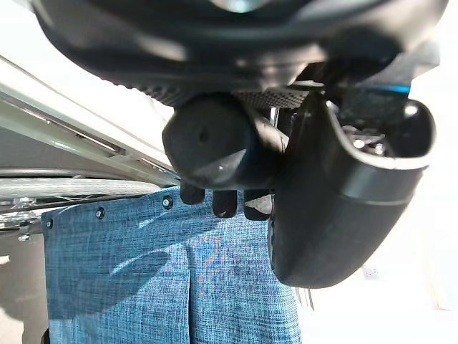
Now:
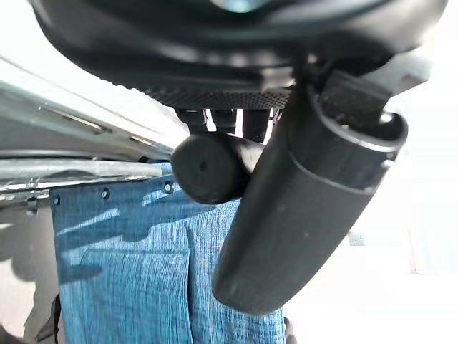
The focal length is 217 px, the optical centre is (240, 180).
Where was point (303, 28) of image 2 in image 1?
on the gripper
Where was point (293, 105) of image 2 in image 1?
on the gripper
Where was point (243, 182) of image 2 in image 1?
moved
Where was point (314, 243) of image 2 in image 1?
on the gripper
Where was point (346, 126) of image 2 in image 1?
moved
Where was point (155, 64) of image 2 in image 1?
on the gripper
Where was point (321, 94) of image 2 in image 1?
on the gripper
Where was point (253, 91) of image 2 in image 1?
on the gripper
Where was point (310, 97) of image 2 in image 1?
on the gripper
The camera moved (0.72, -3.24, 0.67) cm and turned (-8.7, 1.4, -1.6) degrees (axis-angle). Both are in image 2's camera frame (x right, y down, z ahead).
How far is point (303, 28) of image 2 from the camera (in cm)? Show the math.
In image 1: it moves with the camera, so can't triangulate
Depth ≈ 4.4 cm
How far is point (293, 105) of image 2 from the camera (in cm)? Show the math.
In image 1: it moves with the camera, so can't triangulate
Depth ≈ 6.0 cm
